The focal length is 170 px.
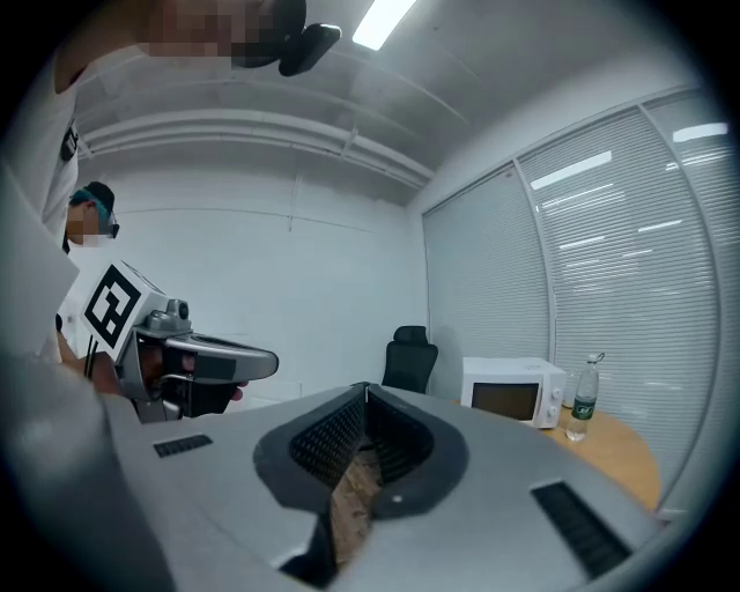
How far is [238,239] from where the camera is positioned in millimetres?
1164

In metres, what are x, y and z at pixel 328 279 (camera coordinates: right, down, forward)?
(-0.348, -0.168, 1.471)

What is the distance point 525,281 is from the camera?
92.0 centimetres

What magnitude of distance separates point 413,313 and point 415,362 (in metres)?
0.56

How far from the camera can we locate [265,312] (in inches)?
48.18

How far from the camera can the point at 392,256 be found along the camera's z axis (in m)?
1.78

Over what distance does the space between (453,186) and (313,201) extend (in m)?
1.32

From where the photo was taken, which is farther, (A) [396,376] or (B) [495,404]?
(A) [396,376]

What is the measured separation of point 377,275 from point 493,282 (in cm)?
100.4

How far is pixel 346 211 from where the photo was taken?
160.9 centimetres

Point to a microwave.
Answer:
(511, 401)

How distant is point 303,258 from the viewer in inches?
54.79

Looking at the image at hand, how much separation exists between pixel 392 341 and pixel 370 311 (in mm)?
362

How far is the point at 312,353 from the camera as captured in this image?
1345 mm

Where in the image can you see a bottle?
(584, 411)

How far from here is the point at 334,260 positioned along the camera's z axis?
1.51m

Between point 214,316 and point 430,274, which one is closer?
point 214,316

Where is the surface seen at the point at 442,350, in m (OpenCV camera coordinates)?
(0.676, 0.485, 1.517)

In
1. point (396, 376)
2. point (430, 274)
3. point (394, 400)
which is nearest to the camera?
point (394, 400)
